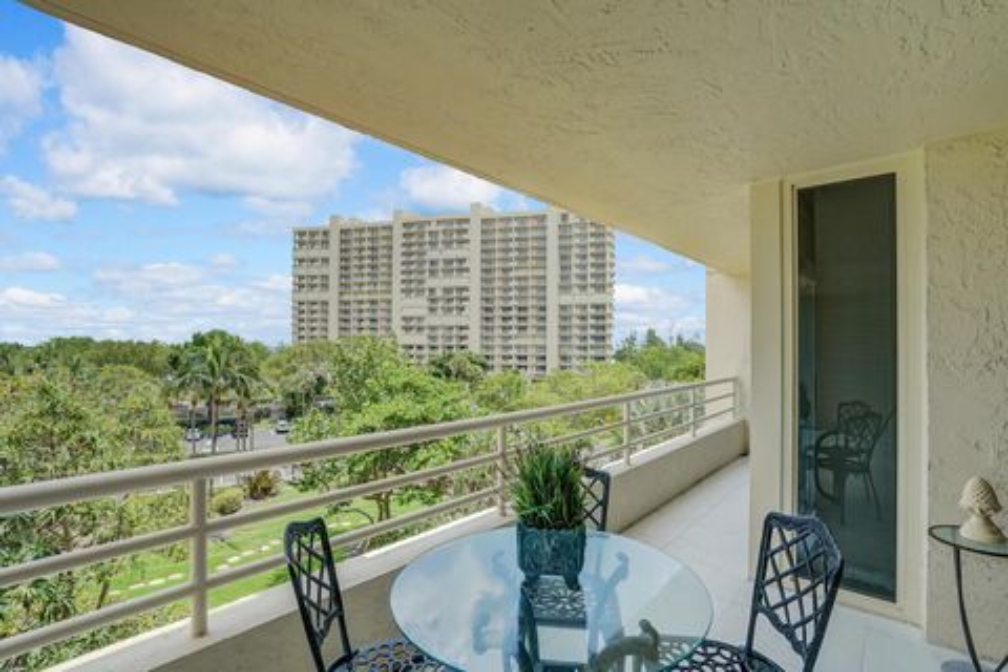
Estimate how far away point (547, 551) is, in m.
1.802
